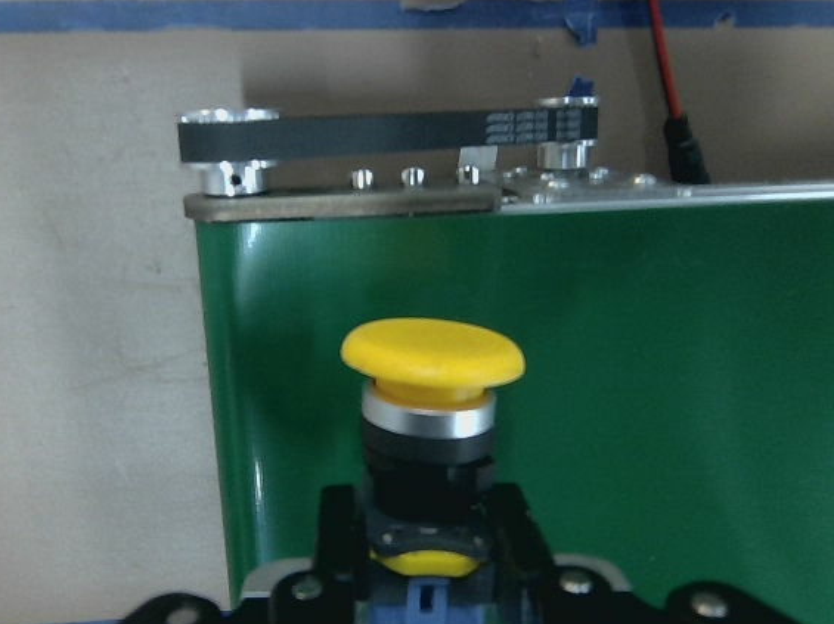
Q1. What size is the yellow button along its longest edge (cm)?
A1. 3.8

Q2. Estimate the camera's range to the yellow button. (in cm)
A2. 14.0

